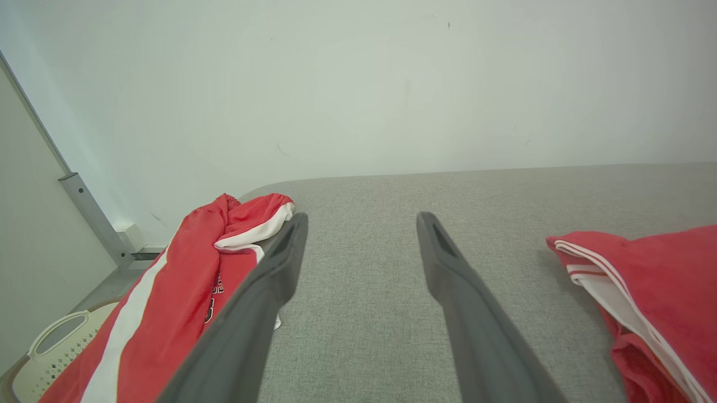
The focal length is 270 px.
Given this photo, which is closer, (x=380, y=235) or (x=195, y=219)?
(x=380, y=235)

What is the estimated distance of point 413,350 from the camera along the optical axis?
0.710 ft

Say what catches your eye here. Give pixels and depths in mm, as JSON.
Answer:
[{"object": "folded red garment", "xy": [661, 280], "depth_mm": 201}, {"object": "jersey", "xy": [185, 280], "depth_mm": 294}]

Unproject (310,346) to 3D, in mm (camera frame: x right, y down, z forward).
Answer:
(-42, 114, 231)

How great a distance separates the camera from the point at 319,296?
270 millimetres

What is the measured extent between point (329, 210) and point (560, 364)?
31.2 cm

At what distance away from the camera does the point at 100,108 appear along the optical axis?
0.697 meters

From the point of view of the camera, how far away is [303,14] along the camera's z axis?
552mm

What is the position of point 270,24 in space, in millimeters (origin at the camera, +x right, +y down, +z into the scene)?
(-190, -401, 566)

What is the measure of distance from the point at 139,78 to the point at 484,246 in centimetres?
85.0

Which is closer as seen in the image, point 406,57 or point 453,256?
point 453,256

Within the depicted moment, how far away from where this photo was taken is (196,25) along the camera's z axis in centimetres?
58.1

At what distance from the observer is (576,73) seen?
545mm

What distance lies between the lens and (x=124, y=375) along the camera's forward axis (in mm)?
216

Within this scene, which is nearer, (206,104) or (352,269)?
(352,269)

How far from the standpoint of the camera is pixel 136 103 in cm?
68.0

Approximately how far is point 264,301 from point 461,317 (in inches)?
2.05

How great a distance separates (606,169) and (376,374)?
1.626 ft
